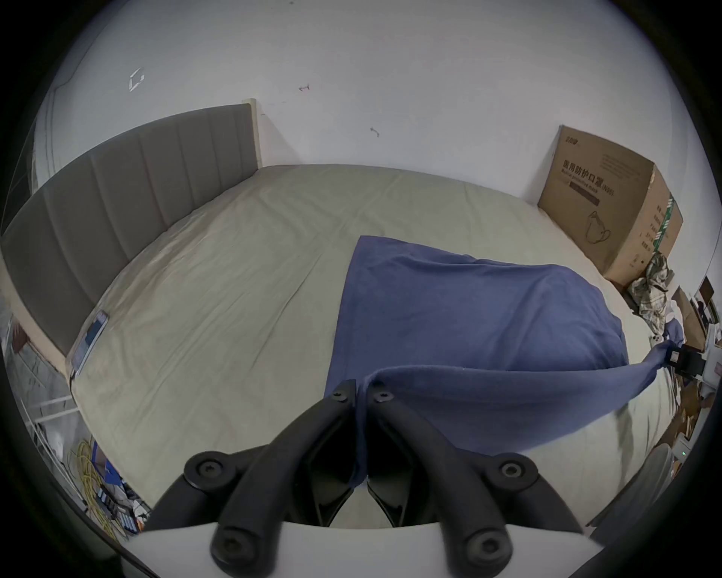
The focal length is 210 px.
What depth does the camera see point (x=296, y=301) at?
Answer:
0.293 m, roughly.
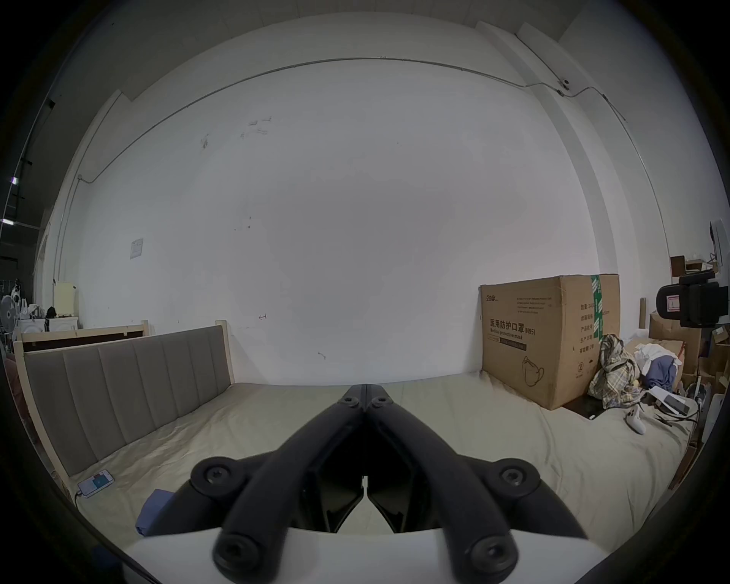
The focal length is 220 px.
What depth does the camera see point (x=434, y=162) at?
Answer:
1.161 m, roughly.
